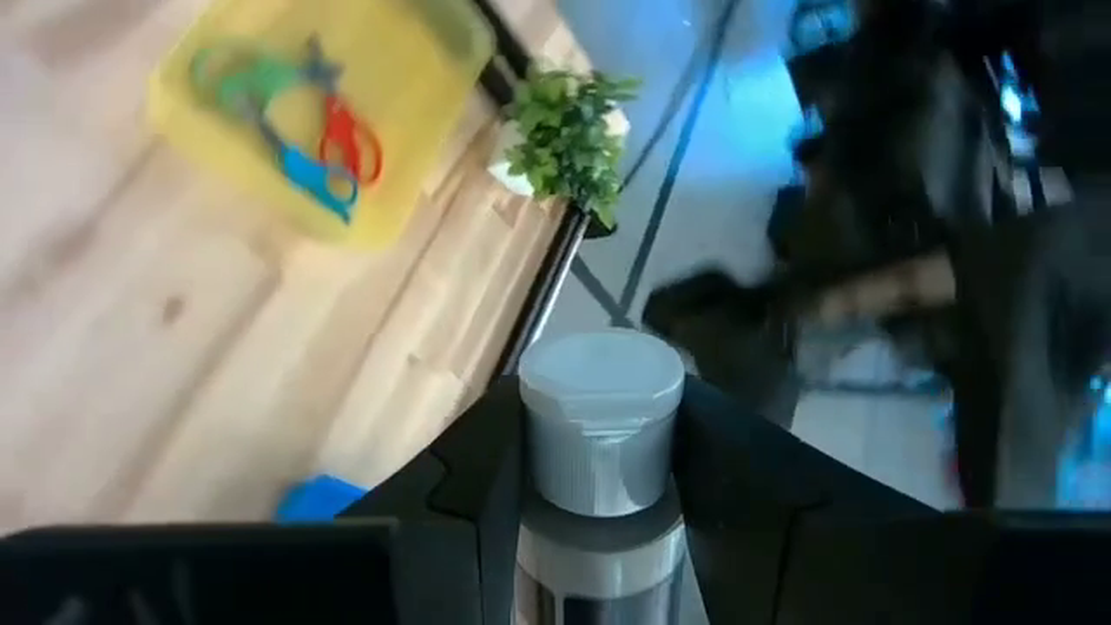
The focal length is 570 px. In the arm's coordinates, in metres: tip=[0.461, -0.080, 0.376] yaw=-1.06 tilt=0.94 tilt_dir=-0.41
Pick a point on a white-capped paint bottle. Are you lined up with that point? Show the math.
White-capped paint bottle: at (598, 433)
Going straight down, the gripper lands at: (132, 397)
Gap right in the image: about -0.017 m, after correcting for the viewing angle (in raw pixels, the point is right of the landing spot)
Gap up in the image: about -0.004 m
Image right, in the arm's axes = (cos(yaw), sin(yaw)) = (cos(-1.06), sin(-1.06)) = (0.489, -0.872)
Image up, in the arm's axes = (-sin(yaw), cos(yaw)) = (0.872, 0.489)
Move = gap right * image right + gap up * image up = -0.017 * (0.489, -0.872) + (-0.004) * (0.872, 0.489) = (-0.012, 0.013) m
Goal = tip + move = (0.461, -0.080) + (-0.012, 0.013) = (0.449, -0.067) m
Distance to move = sqrt((-0.012)^2 + 0.013^2) = 0.018 m
Lined up (within 0.02 m)? 0.018 < 0.02, so yes
